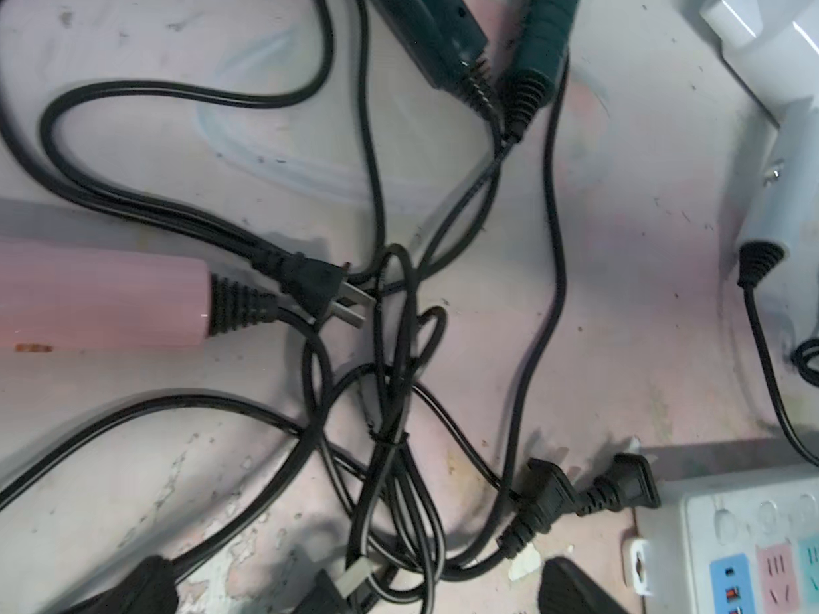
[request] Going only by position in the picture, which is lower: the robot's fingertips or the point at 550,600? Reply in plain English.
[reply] The point at 550,600 is lower in the picture.
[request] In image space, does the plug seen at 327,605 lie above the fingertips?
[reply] No.
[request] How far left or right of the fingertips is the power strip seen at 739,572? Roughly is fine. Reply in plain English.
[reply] 8in to the right to line up with the power strip seen at 739,572.
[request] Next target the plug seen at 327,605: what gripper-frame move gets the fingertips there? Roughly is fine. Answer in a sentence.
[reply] Shift 0in to the left, 3in down and 1in forward.
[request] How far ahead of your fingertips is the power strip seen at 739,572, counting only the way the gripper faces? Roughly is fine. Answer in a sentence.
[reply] It's 4in.
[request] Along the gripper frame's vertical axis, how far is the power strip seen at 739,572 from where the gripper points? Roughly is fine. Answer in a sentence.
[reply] Moving 5in down aligns it.
